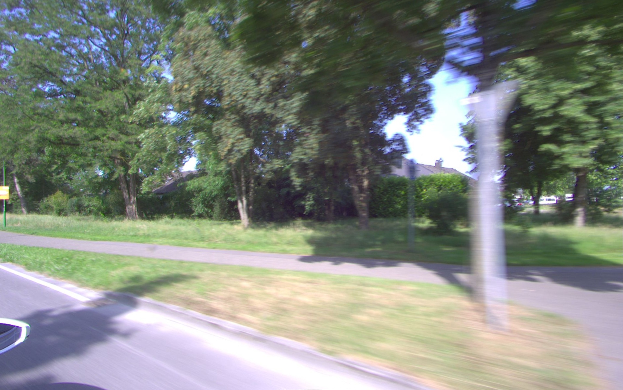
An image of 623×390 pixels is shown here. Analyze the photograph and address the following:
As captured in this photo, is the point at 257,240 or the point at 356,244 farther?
the point at 257,240

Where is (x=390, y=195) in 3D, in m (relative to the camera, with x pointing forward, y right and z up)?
(24.31, 5.99, 0.42)

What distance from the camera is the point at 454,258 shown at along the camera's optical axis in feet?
26.6

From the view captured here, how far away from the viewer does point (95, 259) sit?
8.34m

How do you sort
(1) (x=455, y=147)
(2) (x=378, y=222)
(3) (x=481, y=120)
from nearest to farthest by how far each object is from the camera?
(3) (x=481, y=120)
(1) (x=455, y=147)
(2) (x=378, y=222)

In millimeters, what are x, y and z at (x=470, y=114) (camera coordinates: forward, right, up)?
(3622, 1807, 940)

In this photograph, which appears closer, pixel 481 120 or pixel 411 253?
pixel 481 120

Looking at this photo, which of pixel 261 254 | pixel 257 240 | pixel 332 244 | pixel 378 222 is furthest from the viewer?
pixel 378 222

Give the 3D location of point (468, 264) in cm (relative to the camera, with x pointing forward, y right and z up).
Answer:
(767, 378, -148)

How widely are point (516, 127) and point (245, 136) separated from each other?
33.4 feet

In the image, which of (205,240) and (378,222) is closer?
(205,240)

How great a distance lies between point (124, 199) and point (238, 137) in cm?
2464

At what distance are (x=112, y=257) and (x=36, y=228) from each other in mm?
16237

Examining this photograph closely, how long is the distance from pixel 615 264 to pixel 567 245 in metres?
1.59

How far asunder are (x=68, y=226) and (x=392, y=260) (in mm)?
19570

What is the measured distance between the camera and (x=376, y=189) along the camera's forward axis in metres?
24.3

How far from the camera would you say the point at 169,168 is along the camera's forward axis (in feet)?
50.6

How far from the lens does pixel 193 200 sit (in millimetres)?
25244

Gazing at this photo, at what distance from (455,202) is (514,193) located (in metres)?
4.12

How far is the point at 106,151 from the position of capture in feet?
67.4

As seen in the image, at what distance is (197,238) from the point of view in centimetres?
1328

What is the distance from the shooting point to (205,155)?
13.2 m

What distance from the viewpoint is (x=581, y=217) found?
13395mm
